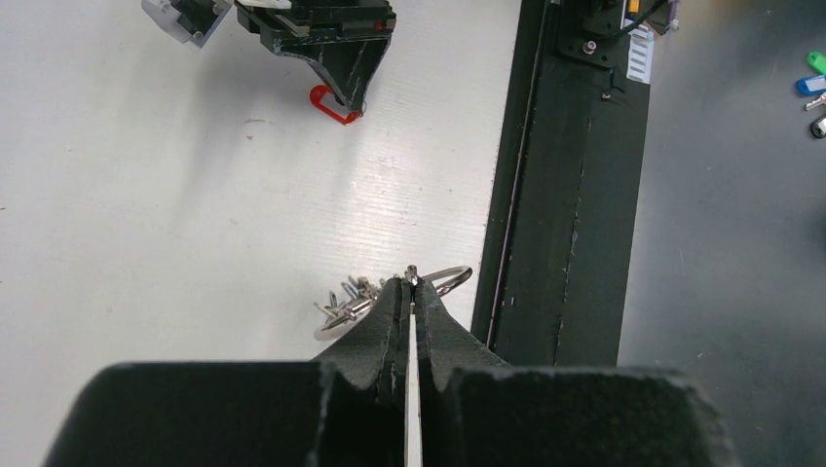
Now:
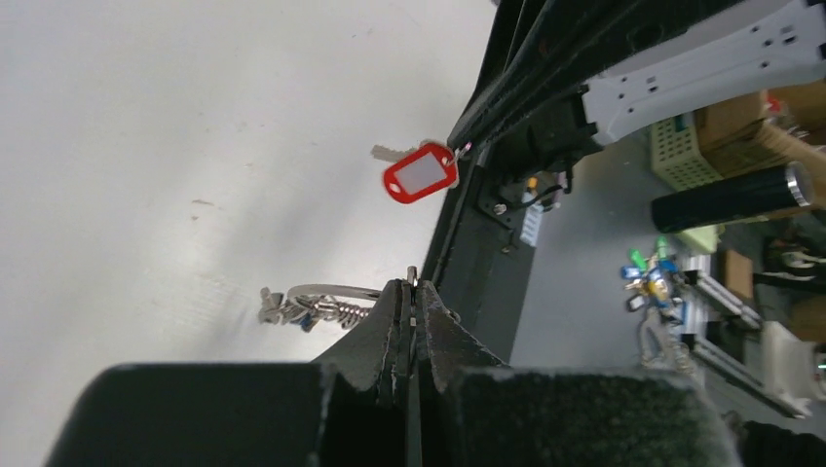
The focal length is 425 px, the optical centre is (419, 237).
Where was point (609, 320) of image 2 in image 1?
[783, 155]
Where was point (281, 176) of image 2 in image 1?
hidden
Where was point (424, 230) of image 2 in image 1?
[495, 95]
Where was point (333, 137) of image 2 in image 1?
hidden
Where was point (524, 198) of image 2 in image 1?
[623, 26]
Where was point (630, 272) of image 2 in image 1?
[813, 85]
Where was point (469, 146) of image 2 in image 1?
moved
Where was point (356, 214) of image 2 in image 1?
[410, 96]
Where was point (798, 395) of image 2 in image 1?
out of view
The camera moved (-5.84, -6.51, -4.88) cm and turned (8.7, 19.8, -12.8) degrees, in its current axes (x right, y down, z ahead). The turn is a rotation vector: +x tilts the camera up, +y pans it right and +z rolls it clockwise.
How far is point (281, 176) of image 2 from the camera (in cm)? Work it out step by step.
Match in image 1: hidden, so can't triangulate
Depth by eye ≈ 42.1 cm
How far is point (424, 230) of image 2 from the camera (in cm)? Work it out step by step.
Match in image 1: (495, 95)
Lens distortion: small
With the camera's turn undone = (495, 95) rotated by (-8.7, -19.8, 12.8) degrees = (369, 168)
Disparity in y = 168 - 230 = -62 px
Pixels from centre = 168 - 237 = -69 px
Depth = (focal length × move down - pixels from centre × move ahead) / disparity = (425 × (-6.51) - (-69) × (-4.88)) / (-62) = (-2766.75 - 336.72) / (-62) = -3103.47 / (-62) = 50.1 cm
